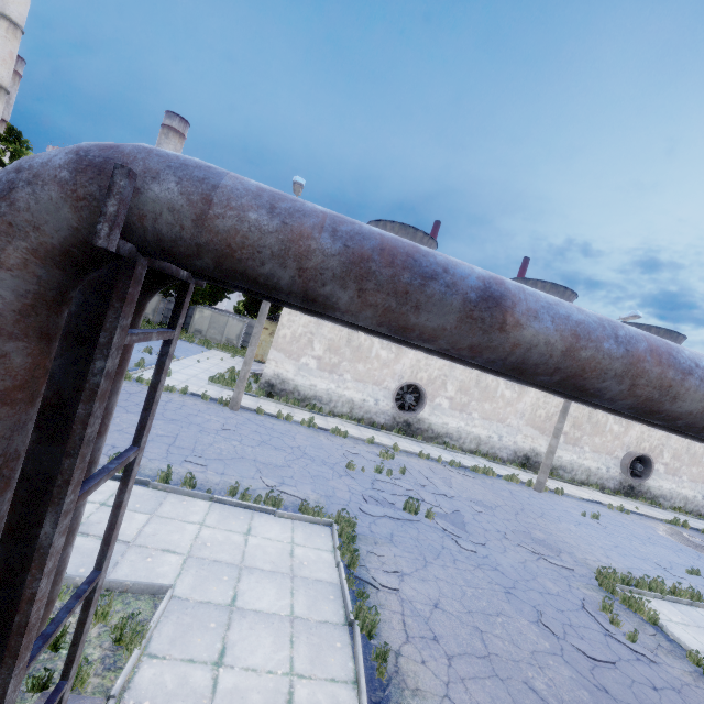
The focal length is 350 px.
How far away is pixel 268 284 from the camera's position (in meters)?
1.95

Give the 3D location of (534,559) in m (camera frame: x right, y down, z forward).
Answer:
(5.66, 6.45, 10.95)

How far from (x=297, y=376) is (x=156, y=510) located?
13886 mm

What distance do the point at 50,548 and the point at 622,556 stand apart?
18198 millimetres

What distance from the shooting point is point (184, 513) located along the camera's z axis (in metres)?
7.74

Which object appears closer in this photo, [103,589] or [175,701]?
[175,701]

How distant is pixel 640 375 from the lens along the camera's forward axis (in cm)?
223

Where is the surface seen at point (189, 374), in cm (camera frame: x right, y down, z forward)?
(-955, 133, 2072)

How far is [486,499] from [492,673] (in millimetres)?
9782

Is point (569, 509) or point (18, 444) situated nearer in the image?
point (18, 444)

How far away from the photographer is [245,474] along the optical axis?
10.5 metres

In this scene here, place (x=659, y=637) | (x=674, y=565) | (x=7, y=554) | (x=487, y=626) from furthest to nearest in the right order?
(x=674, y=565) > (x=659, y=637) > (x=487, y=626) > (x=7, y=554)

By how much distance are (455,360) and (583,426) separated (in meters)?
26.9

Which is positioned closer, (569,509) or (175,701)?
(175,701)

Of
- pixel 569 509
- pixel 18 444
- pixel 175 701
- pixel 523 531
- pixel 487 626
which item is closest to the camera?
pixel 18 444

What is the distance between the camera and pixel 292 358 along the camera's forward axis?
21125 mm

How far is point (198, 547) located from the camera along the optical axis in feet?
22.5

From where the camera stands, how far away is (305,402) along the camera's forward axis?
21453 mm

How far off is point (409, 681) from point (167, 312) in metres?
43.3

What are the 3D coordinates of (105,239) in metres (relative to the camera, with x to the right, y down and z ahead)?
(-1.13, -0.51, 1.61)

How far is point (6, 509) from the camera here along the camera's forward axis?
203 cm

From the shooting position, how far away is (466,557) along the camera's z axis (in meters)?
9.77

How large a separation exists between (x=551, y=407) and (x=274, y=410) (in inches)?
737
